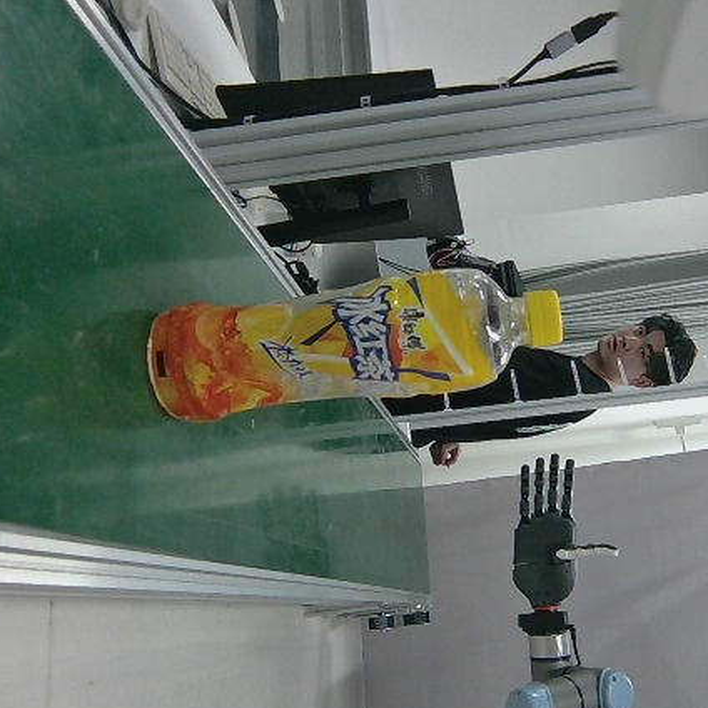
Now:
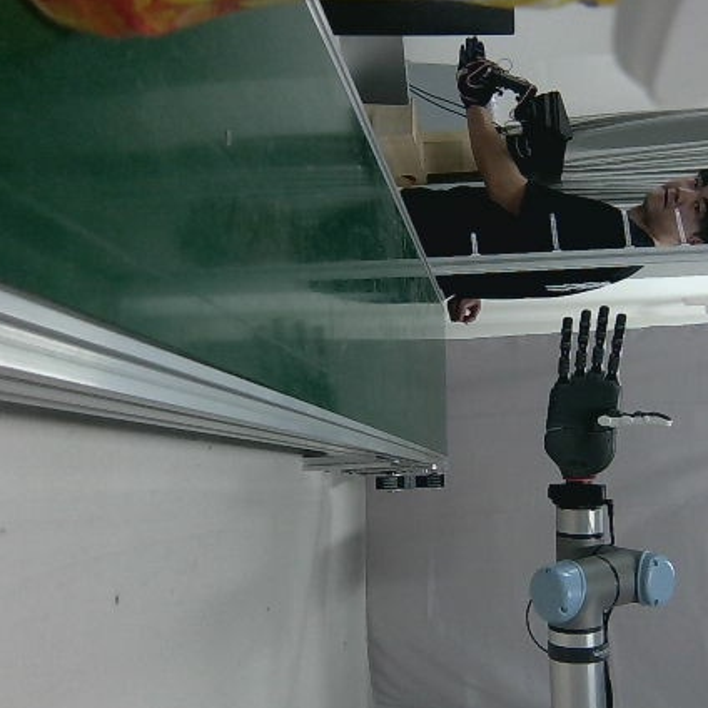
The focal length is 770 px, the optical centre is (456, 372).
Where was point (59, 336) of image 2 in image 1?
[183, 572]
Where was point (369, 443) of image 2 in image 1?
[359, 595]
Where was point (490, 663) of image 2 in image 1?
out of view
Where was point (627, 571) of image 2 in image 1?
[590, 688]
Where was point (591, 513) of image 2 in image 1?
[558, 638]
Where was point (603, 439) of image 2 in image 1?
[563, 571]
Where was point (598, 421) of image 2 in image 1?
[557, 555]
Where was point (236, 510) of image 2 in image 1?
[250, 656]
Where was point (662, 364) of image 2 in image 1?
[618, 496]
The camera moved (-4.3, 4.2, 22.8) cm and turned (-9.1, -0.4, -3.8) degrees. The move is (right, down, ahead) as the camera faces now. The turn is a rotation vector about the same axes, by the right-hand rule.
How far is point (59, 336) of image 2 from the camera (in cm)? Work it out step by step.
Same point in image 1: (183, 572)
Lens distortion: small
With the camera's turn undone = (183, 572) rotated by (9.1, 0.4, 3.8) degrees = (188, 428)
Disparity in x = 188 - 59 = 129 px
Pixels from centre = 188 - 456 = -268 px
Depth = (focal length × move right - pixels from centre × move ahead) / disparity = (770 × (-4.3) - (-268) × 22.8) / 129 = (-3311 - (-6110.4)) / 129 = 2799.4 / 129 = 21.7 cm
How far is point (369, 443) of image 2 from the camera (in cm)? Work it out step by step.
Same point in image 1: (359, 595)
Lens distortion: small
With the camera's turn undone = (359, 595) rotated by (9.1, 0.4, 3.8) degrees = (357, 461)
Disparity in y = 461 - 443 = 18 px
Pixels from centre = 461 - 372 = 89 px
Depth = (focal length × move down - pixels from centre × move ahead) / disparity = (770 × 4.2 - 89 × 22.8) / 18 = (3234 - 2029.2) / 18 = 1204.8 / 18 = 66.9 cm
